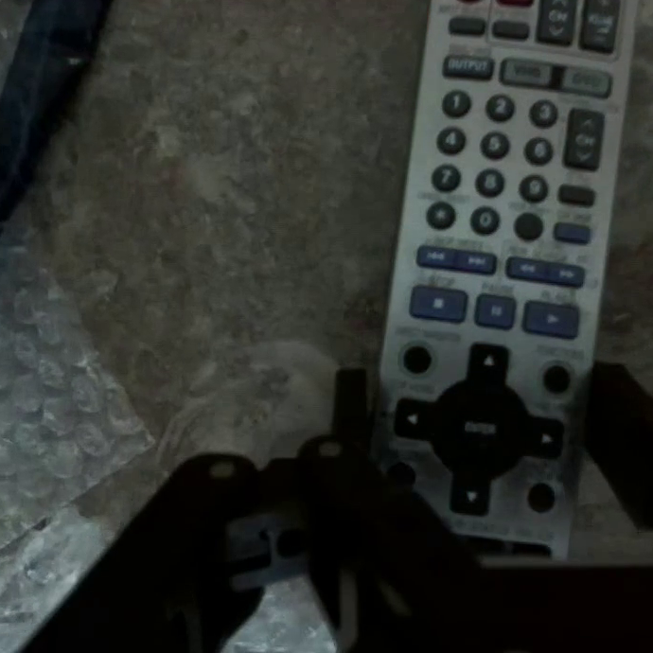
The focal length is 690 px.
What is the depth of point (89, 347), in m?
0.191
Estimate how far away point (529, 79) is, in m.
0.166
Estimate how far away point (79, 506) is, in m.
0.191
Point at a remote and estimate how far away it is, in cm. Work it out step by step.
Pixel: (508, 240)
Edges: (397, 240), (605, 268)
Apparent size = sqrt((605 - 397)**2 + (268 - 240)**2) = 210 px
Physical size ~ 4.9 cm
Depth = focal length * physical size / apparent size = 690 * 4.9 / 210 = 16.1 cm
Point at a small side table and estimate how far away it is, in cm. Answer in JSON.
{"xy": [238, 152], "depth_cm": 19.0}
